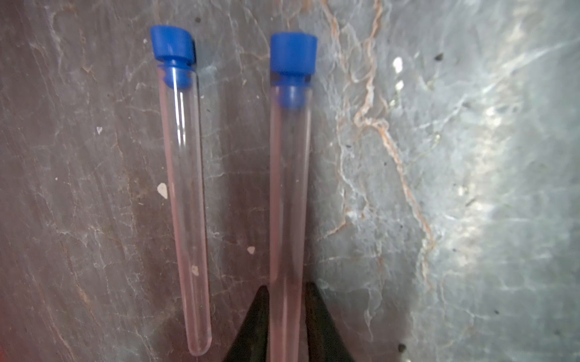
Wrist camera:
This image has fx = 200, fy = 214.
For the blue stopper at pixel (172, 40), the width is 16 millimeters.
The picture puts the blue stopper at pixel (172, 40) at a depth of 81 millimeters.
